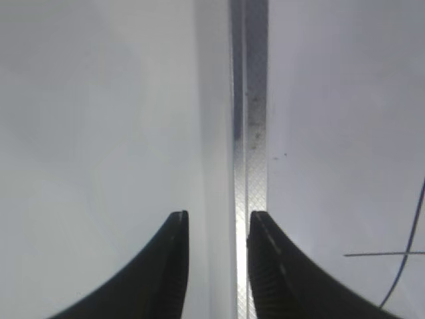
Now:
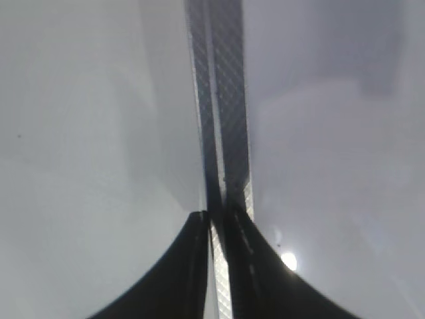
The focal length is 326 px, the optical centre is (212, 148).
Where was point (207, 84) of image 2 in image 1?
[237, 23]
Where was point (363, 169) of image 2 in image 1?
[354, 101]
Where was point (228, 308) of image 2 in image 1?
[238, 212]
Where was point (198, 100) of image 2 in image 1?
[228, 36]
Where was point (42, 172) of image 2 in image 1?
[101, 90]
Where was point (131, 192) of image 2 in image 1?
[169, 111]
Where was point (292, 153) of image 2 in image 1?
[299, 85]
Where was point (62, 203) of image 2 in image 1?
[114, 117]
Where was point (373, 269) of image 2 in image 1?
[357, 188]
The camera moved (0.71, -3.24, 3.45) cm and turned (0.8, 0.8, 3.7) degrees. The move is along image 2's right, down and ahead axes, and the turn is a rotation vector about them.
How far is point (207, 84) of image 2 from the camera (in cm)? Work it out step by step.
Match in image 1: (237, 23)
Lens distortion: small
Corrected for the turn = (237, 23) rotated by (-0.8, -0.8, -3.7) degrees = (224, 27)
Disparity in y = 27 - 84 = -57 px
Pixels from centre = 27 - 148 = -121 px
Depth = (focal length * move down - pixels from centre * move ahead) / disparity = (326 * (-3.24) - (-121) * 3.45) / (-57) = (-1056.24 - (-417.45)) / (-57) = -638.79 / (-57) = 11.2 cm
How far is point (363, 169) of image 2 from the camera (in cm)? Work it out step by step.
Match in image 1: (354, 101)
Lens distortion: small
Corrected for the turn = (354, 101) rotated by (-0.8, -0.8, -3.7) degrees = (345, 97)
Disparity in y = 97 - 169 = -72 px
Pixels from centre = 97 - 148 = -51 px
Depth = (focal length * move down - pixels from centre * move ahead) / disparity = (326 * (-3.24) - (-51) * 3.45) / (-72) = (-1056.24 - (-175.95)) / (-72) = -880.29 / (-72) = 12.2 cm
